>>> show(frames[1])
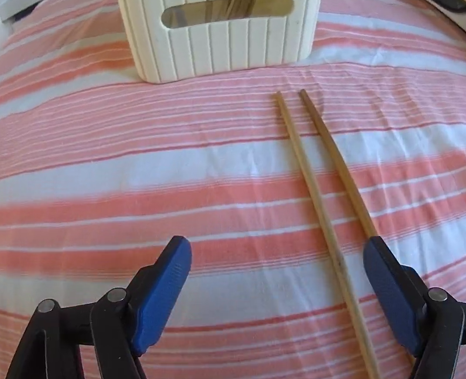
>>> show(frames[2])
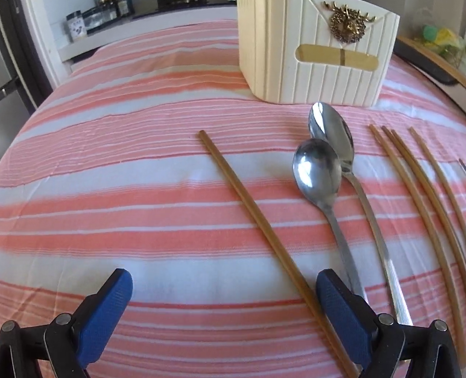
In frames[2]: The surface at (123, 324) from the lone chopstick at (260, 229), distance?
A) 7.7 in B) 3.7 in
B)
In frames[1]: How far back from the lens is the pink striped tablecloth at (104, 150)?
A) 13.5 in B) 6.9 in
B)
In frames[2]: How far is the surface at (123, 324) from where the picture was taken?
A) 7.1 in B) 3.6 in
B)
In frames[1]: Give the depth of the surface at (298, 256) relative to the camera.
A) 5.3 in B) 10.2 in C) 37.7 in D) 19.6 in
A)
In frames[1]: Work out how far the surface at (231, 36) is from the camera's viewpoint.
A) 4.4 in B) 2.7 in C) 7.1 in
C)
